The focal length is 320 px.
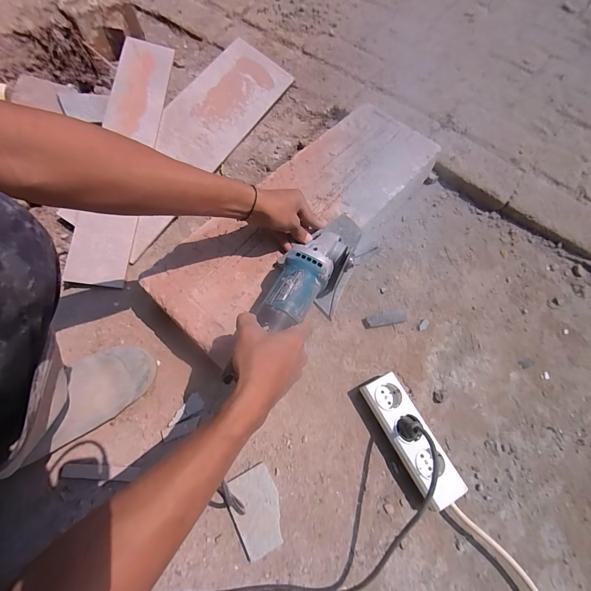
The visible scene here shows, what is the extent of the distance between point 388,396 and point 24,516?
1.823 ft

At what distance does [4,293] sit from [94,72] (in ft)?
2.838

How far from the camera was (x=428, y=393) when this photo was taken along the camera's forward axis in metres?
0.538

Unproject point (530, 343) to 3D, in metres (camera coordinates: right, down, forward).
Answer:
(0.436, 0.090, 0.587)

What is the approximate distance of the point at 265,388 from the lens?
1.018 feet

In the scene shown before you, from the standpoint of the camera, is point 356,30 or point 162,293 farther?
point 356,30

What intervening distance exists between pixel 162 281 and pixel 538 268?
731mm

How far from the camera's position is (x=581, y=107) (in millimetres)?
792

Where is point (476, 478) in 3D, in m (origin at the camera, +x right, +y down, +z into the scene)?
(0.278, 0.282, 0.487)

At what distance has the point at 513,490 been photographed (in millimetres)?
485

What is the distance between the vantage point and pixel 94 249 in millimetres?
592

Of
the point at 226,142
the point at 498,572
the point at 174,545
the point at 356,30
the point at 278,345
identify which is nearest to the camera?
the point at 174,545

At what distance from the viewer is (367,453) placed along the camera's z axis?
49.5 centimetres

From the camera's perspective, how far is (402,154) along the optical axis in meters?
0.625

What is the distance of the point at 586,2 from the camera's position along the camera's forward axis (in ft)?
3.216

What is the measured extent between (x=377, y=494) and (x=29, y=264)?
0.508 meters

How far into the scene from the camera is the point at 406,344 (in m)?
0.576

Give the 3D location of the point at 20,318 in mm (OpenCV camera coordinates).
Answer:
(-172, 14, 197)

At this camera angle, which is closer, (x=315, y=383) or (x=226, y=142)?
(x=315, y=383)

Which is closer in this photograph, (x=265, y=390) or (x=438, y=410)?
(x=265, y=390)

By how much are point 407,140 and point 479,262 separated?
29.1cm

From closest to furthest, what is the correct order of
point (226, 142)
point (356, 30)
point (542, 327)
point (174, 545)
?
point (174, 545) → point (542, 327) → point (226, 142) → point (356, 30)

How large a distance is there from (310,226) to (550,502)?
562mm
